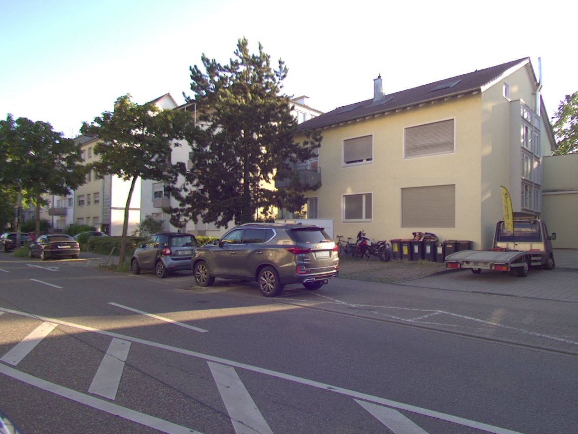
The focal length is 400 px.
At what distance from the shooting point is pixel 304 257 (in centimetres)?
950

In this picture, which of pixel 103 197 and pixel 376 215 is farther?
pixel 103 197

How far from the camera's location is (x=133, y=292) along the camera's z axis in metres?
10.5

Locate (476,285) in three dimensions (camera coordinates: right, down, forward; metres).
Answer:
(5.53, 1.97, 11.34)

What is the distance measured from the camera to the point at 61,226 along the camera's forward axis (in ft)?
189

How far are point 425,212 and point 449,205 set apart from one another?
4.00ft

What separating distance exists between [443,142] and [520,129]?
15.9 ft

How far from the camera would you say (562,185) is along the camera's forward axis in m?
24.4

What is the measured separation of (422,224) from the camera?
19177 millimetres

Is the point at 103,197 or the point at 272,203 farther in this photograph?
the point at 103,197

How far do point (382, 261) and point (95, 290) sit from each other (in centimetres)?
1282

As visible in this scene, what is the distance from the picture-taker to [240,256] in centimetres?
1061

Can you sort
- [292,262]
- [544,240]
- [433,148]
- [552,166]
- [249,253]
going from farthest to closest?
[552,166]
[433,148]
[544,240]
[249,253]
[292,262]

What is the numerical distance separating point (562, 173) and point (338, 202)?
48.5 ft

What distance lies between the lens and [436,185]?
18777 millimetres

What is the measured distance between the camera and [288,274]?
9.51m

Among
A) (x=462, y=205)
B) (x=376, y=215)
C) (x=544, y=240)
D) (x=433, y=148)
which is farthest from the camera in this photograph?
(x=376, y=215)

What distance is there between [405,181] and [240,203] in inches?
337

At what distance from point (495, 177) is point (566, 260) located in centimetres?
1050

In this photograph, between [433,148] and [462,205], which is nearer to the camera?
[462,205]

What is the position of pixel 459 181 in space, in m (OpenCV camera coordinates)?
(7.88, -1.57, 17.95)

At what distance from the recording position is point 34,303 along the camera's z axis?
847cm

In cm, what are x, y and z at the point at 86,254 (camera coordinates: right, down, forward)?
(-1358, 250, 2807)
